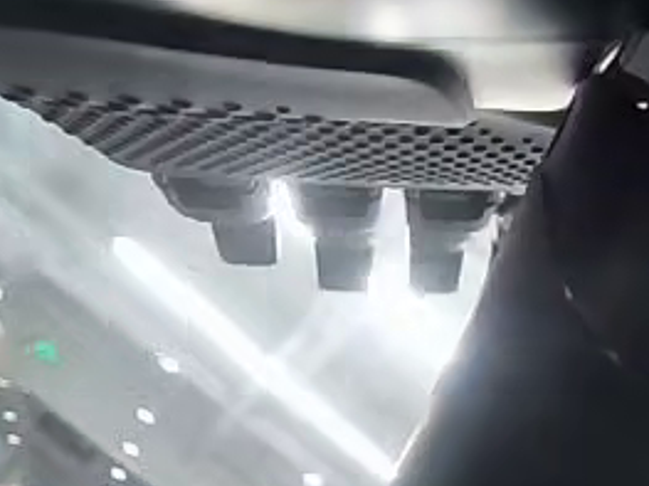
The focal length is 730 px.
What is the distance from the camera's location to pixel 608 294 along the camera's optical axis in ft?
0.141

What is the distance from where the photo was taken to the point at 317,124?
0.233 feet

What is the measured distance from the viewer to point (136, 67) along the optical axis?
0.058 m

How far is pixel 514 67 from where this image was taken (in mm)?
54

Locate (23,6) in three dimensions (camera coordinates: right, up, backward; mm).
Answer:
(-17, 13, -51)

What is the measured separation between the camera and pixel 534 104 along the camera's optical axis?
5.9 cm

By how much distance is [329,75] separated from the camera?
0.181ft

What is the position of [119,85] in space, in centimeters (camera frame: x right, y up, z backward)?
(-1.5, 1.1, -6.3)

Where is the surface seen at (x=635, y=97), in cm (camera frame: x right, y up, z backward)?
(1.9, 0.9, -4.6)

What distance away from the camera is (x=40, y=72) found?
60 millimetres

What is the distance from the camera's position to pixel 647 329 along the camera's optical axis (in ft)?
0.135

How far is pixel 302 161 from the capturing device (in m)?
0.084
